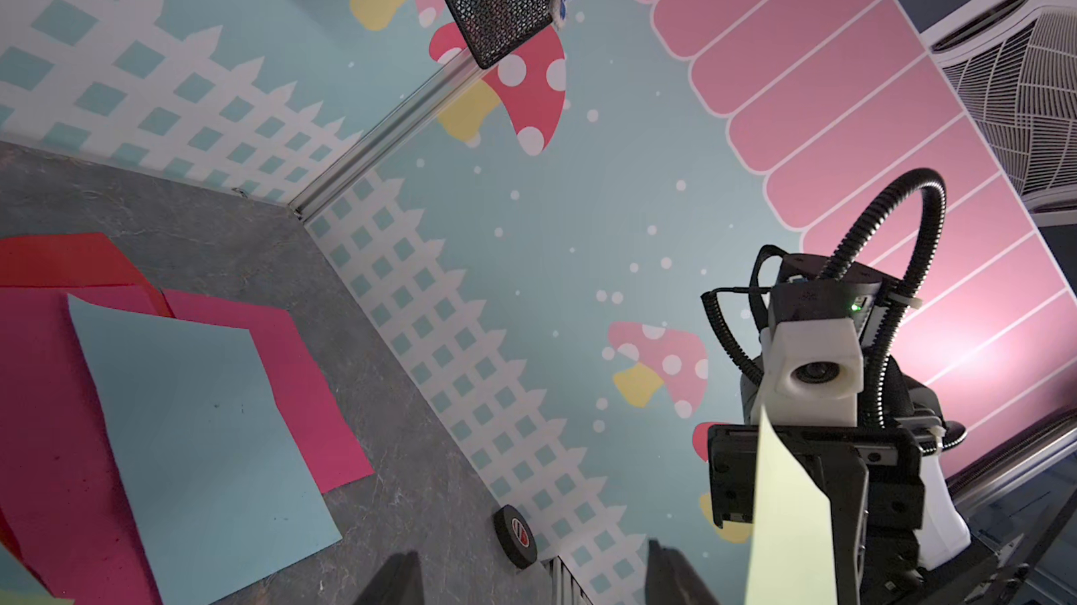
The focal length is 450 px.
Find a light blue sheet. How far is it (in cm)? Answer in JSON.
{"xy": [233, 516], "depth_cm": 31.6}
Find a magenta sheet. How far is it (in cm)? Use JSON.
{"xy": [76, 522], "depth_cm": 23.8}
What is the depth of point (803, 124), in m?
0.713
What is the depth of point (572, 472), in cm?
79.1
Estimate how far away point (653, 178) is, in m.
0.739
